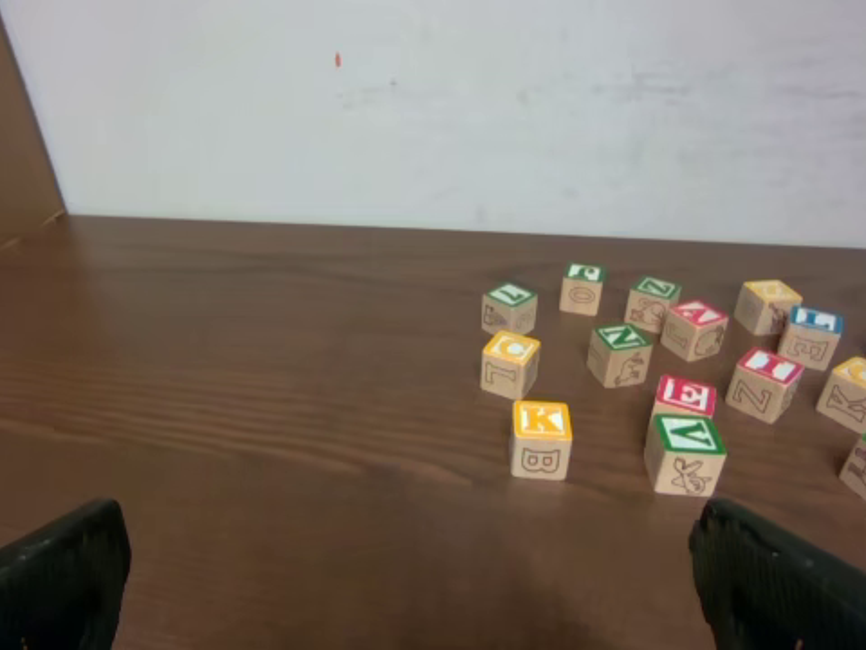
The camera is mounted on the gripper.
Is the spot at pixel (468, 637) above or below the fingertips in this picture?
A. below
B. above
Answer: A. below
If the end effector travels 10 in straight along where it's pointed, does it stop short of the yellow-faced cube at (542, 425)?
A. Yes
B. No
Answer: B. No
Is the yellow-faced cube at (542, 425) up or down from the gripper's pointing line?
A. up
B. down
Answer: B. down
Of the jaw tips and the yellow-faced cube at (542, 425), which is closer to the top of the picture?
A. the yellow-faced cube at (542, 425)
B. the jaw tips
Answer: A. the yellow-faced cube at (542, 425)
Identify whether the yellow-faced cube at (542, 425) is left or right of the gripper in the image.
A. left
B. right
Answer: B. right
